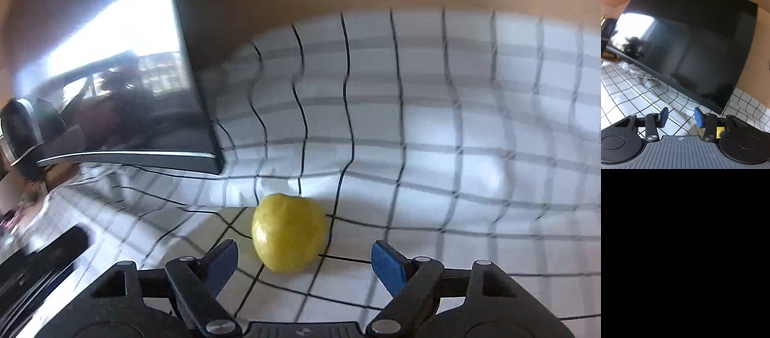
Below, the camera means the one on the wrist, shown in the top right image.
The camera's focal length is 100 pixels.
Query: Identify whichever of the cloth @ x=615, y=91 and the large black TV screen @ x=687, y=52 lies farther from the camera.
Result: The large black TV screen
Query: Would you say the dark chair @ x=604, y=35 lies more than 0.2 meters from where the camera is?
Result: Yep
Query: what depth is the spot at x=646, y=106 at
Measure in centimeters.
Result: Around 21.3 centimeters
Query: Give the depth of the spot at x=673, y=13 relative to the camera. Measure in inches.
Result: Around 11.1 inches
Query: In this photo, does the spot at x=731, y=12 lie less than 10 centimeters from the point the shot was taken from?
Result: Nope
